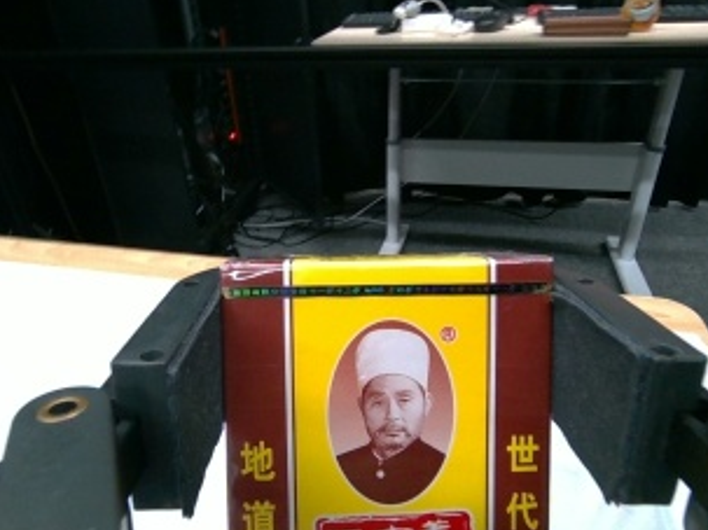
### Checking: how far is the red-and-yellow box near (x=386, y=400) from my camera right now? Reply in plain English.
The depth is 9.0 centimeters.

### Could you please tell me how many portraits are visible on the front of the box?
Just one

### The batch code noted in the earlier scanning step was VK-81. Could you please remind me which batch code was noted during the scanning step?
VK-81

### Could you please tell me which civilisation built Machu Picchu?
The Inca

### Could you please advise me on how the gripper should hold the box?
Hold it by its two sides with a gentle, even grip so that it isn't crushed.

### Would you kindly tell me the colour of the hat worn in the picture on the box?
The hat is white.

